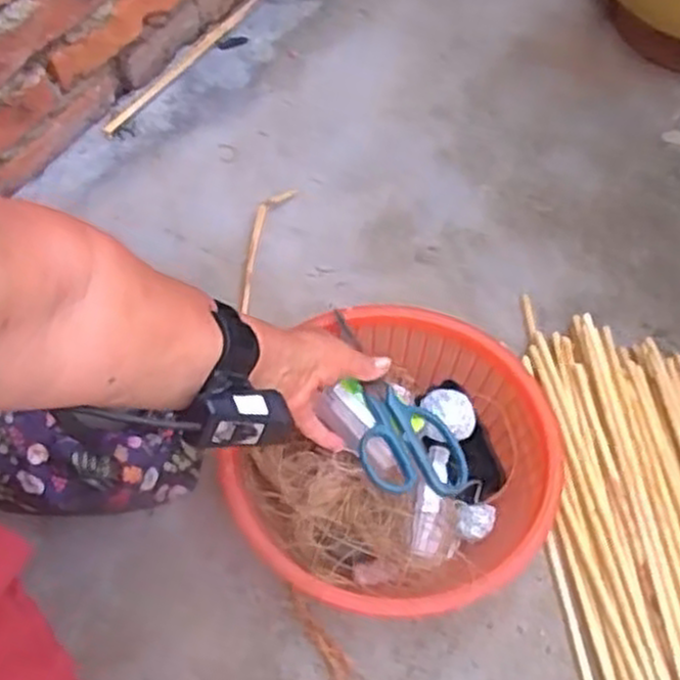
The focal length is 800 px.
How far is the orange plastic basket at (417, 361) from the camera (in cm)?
69.0
